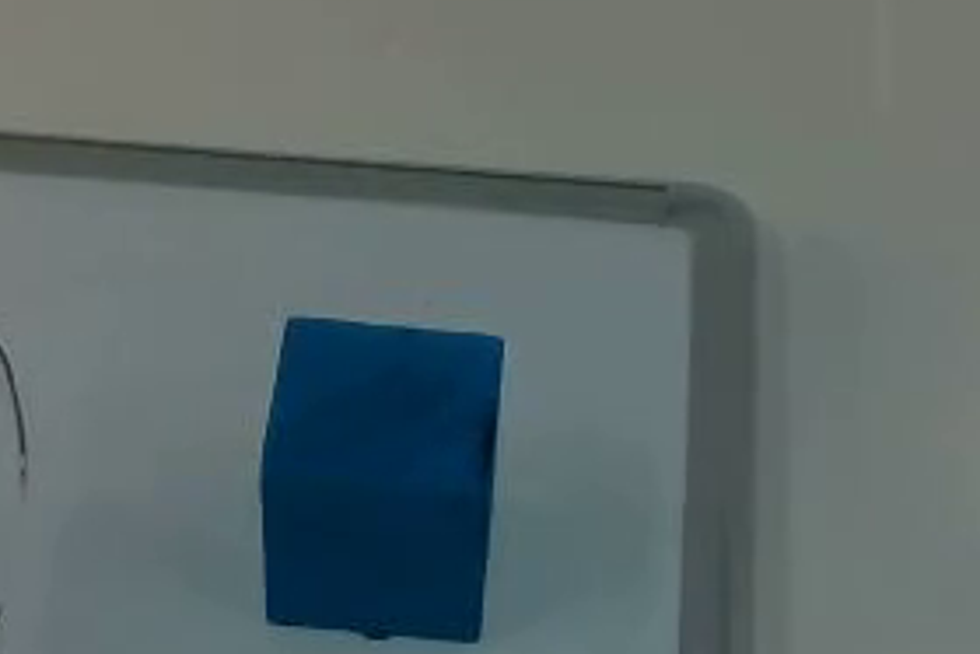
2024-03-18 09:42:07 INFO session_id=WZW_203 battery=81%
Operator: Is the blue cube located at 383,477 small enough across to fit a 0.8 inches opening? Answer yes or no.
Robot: no
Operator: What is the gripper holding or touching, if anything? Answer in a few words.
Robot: Can't tell; no gripper visible
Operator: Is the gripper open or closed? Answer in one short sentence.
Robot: I can't tell, because the gripper isn't visible in the photo.
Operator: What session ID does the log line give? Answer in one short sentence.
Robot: The session ID is WZW_203.
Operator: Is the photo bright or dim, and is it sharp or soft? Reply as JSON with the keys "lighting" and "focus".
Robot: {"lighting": "dim", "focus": "soft"}
